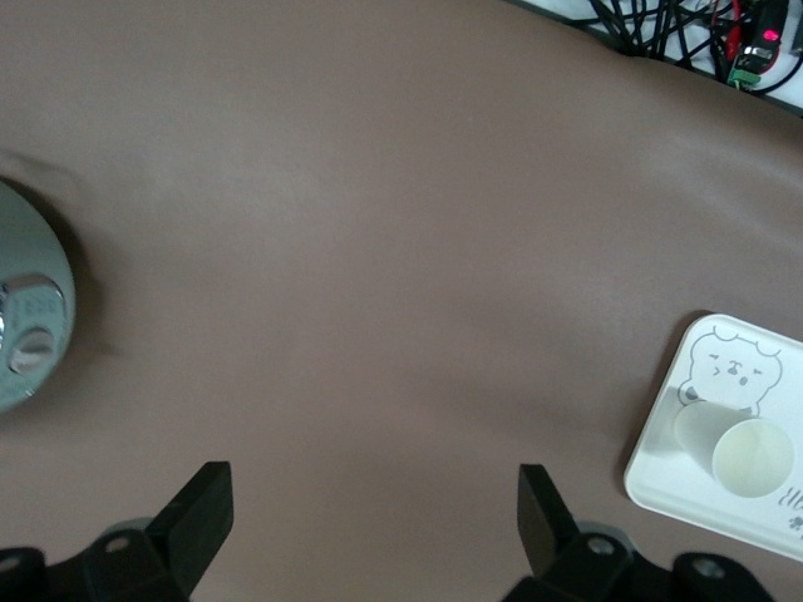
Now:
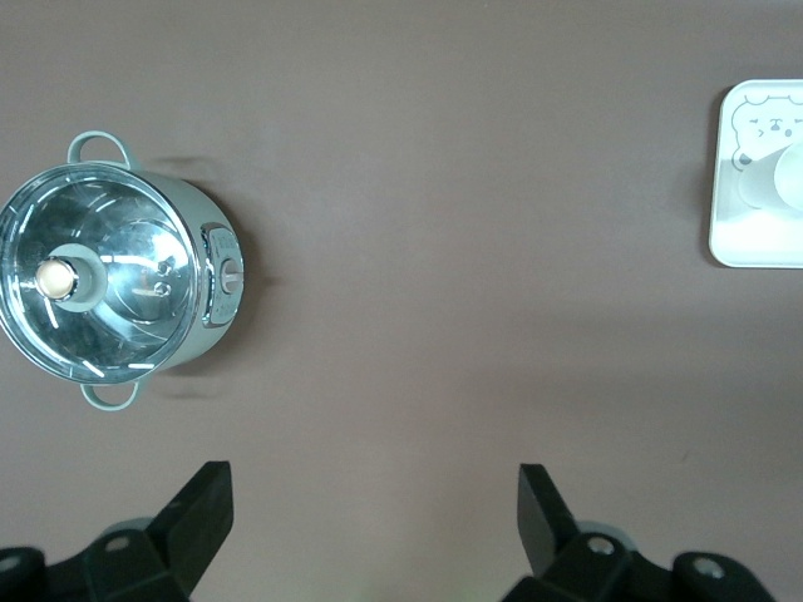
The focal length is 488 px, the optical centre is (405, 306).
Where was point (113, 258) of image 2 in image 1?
out of view
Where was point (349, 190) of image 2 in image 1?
[239, 274]
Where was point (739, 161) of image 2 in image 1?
[685, 393]
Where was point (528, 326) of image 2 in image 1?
[400, 498]
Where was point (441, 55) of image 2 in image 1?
[400, 157]
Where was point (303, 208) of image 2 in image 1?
[175, 277]
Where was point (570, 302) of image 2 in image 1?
[455, 487]
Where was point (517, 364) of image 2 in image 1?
[374, 536]
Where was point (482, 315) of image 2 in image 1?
[351, 470]
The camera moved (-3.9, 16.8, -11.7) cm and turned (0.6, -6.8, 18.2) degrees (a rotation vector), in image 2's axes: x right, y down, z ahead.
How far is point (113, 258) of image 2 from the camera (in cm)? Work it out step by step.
Same point in image 1: out of view, so can't triangulate
Depth ≈ 60.0 cm
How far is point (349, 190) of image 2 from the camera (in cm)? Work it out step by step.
Same point in image 1: (239, 274)
Lens distortion: small
Corrected for the turn = (239, 274) rotated by (-0.6, 6.8, -18.2) degrees = (300, 323)
Shift in y = 323 - 190 = 133 px
Pixels from centre = 323 - 306 = 17 px
Depth = (focal length · move down - pixels from centre · move ahead) / shift = (488 · 16.8 - 17 · (-11.7)) / 133 = (8198.4 - (-198.9)) / 133 = 8397.3 / 133 = 63.1 cm
